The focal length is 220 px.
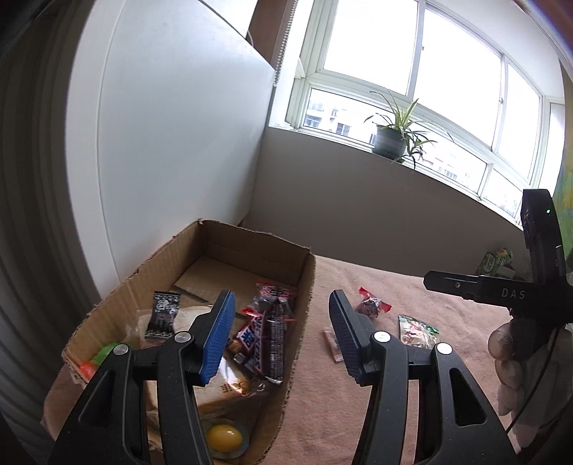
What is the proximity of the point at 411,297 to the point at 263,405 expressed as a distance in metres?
0.301

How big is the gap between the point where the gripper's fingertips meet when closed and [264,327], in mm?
59

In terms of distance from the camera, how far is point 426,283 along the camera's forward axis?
0.553 ft

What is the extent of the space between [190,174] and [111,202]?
173 mm

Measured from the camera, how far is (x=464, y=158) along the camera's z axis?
116.3 centimetres

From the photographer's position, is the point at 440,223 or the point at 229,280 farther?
the point at 440,223

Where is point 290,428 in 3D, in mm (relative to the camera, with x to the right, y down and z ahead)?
(8, 171, 143)

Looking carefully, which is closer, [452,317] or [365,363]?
[365,363]

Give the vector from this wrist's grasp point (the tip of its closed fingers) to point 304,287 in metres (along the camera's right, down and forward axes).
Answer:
(0.026, 0.023, 0.126)

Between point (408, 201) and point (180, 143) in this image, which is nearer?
point (180, 143)

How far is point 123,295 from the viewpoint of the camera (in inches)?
6.58

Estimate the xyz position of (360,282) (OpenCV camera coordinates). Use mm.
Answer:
(129, 72, 343)

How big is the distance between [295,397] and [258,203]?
694mm

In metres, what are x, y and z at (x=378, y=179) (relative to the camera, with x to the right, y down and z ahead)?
(0.329, -0.201, 0.685)

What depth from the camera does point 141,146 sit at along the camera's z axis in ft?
0.649

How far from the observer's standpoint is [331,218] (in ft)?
2.545

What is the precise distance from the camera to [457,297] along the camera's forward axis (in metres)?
0.339

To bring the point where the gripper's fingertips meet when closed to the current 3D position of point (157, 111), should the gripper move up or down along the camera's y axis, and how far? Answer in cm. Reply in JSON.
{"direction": "up", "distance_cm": 18.4}

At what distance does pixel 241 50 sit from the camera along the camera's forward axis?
12.44 inches

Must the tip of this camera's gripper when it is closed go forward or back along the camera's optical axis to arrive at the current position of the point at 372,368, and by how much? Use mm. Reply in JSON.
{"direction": "back", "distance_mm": 66}

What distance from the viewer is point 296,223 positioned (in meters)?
0.807

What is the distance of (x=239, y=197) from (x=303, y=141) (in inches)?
11.01

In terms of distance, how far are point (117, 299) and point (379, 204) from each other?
0.772m

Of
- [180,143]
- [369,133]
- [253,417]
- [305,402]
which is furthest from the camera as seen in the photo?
[369,133]

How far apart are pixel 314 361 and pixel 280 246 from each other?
0.491ft

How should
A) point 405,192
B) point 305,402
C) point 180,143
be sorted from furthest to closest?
point 405,192, point 180,143, point 305,402

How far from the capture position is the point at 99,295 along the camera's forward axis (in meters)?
0.169
